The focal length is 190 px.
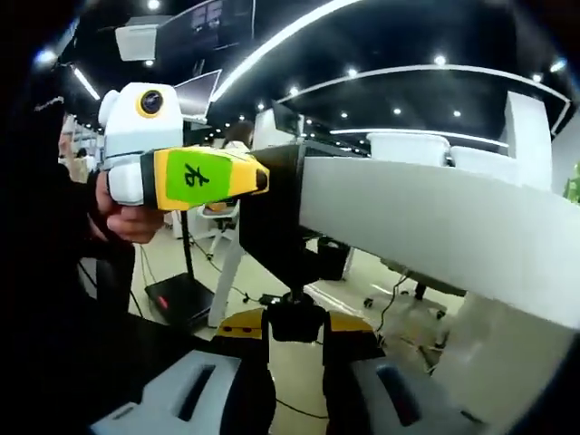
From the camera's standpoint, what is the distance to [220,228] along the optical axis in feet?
5.726

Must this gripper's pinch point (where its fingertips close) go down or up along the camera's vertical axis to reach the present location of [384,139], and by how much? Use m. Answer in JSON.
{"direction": "up", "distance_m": 0.452}

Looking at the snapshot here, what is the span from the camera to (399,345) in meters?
0.737

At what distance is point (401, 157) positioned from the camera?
80.2 cm

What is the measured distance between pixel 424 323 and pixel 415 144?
1.050 metres

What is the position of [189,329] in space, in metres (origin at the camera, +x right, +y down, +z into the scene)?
(-0.517, 0.534, 0.689)

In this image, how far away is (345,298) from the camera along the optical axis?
3.910 ft

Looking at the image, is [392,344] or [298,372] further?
[392,344]

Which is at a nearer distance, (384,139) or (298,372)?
(298,372)

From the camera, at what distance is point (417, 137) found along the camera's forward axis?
702mm

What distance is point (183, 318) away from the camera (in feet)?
2.282

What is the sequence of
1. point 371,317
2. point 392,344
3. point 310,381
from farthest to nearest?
point 371,317 → point 392,344 → point 310,381

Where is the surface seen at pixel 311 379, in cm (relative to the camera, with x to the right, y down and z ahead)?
(5.3, 66.2, 57.3)

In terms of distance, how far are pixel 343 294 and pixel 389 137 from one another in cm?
103.4

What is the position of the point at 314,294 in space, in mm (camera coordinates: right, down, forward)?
(111, 521, 1210)

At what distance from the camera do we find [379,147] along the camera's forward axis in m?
0.879

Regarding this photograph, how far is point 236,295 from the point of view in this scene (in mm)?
1089

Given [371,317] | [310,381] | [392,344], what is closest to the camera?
[310,381]

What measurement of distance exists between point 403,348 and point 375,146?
1.081 meters

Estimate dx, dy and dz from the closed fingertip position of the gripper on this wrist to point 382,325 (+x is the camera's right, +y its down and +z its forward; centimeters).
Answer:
(48.1, 57.6, 78.0)

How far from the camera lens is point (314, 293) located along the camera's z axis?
1235mm

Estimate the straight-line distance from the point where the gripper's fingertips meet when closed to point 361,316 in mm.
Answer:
1091

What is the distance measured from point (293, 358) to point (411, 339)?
663 millimetres

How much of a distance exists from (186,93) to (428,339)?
1754 mm

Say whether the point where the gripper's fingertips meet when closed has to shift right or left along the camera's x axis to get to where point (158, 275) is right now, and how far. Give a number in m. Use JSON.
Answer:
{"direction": "left", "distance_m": 1.036}

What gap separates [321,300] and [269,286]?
0.367m

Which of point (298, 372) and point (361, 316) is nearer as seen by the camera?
point (298, 372)
